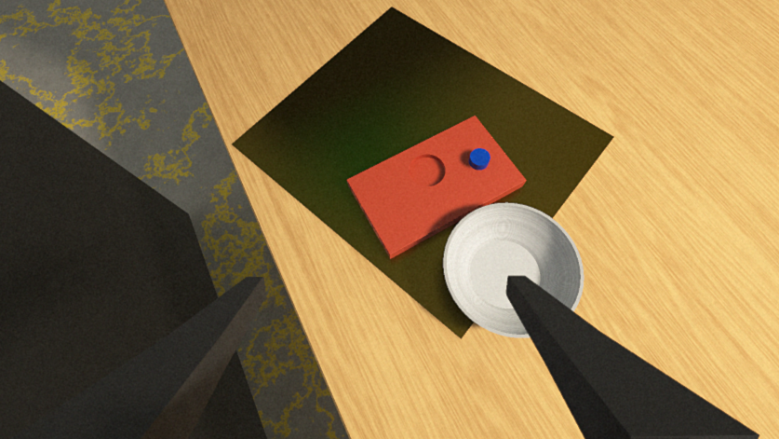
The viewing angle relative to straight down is 22 degrees.
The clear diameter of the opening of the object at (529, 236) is 12.2cm.
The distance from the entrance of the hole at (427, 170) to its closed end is 0.7cm.
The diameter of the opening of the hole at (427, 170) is 4.1cm.
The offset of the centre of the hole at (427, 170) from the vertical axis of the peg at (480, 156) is 5.8cm.
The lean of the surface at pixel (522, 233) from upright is 49 degrees.
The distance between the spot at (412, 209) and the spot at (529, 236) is 12.2cm.
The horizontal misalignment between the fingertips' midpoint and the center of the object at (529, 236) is 12.2cm.
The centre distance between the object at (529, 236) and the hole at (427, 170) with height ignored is 13.7cm.
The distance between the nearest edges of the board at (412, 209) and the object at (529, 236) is 1.9cm.
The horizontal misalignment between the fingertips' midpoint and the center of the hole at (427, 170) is 17.6cm.
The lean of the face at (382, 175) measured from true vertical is 90 degrees.
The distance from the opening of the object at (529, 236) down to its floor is 2.9cm.
